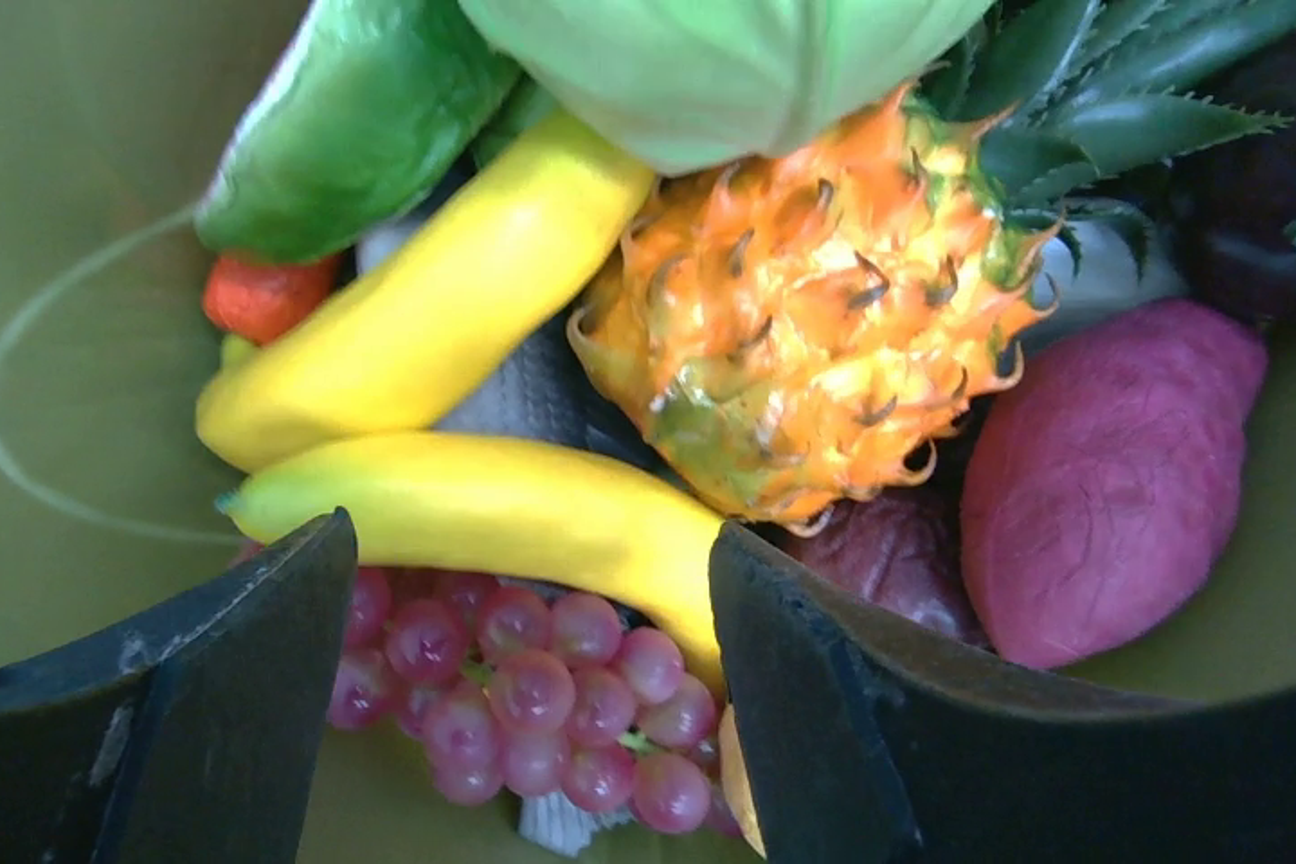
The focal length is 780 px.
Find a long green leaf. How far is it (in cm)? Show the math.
Location: (1133, 130)
Edge pixels: (1159, 95), (1169, 157)
Size in the image = sqrt((1169 - 1159)^2 + (157 - 95)^2) = 63 px
Physical size ≈ 1.3 cm
Depth = focal length * physical size / size in the image = 780 * 1.3 / 63 = 16.1 cm
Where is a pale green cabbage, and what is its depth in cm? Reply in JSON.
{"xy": [708, 81], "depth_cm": 11.4}
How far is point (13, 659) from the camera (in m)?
0.152
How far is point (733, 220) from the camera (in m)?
0.163
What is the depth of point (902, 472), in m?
0.183
